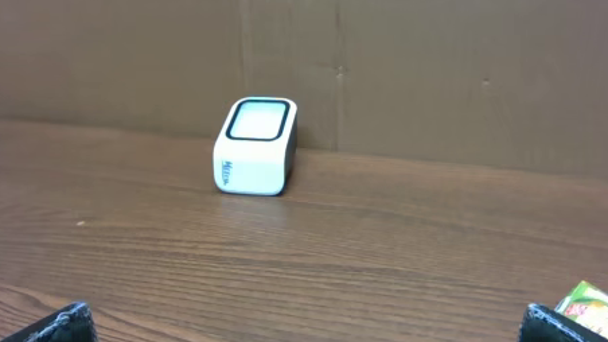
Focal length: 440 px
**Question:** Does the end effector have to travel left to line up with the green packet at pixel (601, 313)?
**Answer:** no

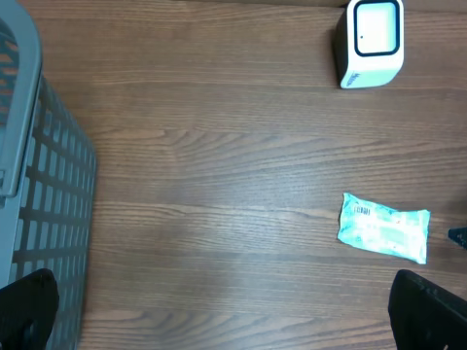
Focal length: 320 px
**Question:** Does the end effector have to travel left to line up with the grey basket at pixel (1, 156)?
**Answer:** yes

